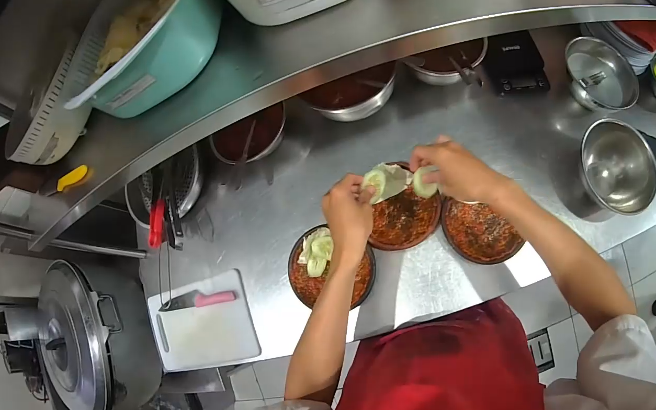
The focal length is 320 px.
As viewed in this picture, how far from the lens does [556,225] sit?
31.9 centimetres

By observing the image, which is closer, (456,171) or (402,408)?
(402,408)

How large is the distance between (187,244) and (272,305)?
0.282 metres

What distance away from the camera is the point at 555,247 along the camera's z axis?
30.5cm

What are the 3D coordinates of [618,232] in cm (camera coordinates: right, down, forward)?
(60.0, 5.3, 46.6)

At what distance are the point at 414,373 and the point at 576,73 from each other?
2.276 ft

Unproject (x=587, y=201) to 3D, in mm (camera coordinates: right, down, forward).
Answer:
(564, -13, 538)

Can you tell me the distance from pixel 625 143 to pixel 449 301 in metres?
0.493

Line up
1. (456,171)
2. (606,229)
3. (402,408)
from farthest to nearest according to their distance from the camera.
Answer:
(606,229) > (456,171) > (402,408)

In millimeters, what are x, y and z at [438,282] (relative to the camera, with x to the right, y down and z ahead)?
(204, 146, 563)

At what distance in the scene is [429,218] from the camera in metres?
0.577

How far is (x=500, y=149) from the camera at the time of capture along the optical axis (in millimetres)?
591

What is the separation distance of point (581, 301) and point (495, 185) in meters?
0.188

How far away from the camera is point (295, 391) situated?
15.04 inches

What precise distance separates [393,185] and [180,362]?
2.298 ft

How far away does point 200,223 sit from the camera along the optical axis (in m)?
0.756

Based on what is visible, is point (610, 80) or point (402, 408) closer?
point (402, 408)

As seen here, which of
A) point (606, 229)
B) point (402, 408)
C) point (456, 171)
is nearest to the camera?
point (402, 408)

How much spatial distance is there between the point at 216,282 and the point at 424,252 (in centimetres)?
46.5

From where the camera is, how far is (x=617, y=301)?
25.9 centimetres

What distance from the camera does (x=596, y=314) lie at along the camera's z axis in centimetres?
27.7

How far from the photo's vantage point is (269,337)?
645 mm
